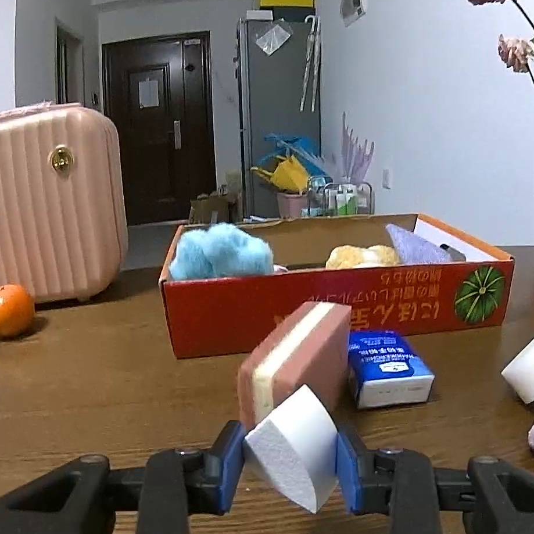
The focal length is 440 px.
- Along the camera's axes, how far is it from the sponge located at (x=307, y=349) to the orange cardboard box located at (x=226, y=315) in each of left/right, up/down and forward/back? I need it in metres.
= left: 0.061, up: 0.020 and forward: 0.121
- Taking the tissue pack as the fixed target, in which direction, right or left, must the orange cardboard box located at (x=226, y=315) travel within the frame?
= right
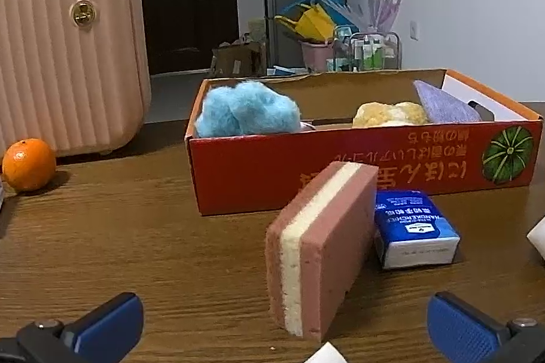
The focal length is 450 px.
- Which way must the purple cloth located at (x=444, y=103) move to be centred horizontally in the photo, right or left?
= left
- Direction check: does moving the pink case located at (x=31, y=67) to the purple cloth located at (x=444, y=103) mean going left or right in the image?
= right
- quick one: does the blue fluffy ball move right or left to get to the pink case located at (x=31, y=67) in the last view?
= left
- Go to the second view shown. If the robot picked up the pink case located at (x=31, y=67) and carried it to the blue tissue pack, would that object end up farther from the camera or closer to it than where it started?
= closer
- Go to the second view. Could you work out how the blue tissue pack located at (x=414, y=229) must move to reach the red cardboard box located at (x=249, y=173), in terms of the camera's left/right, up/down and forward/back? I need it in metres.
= left: 0.117, up: 0.039 and forward: 0.067
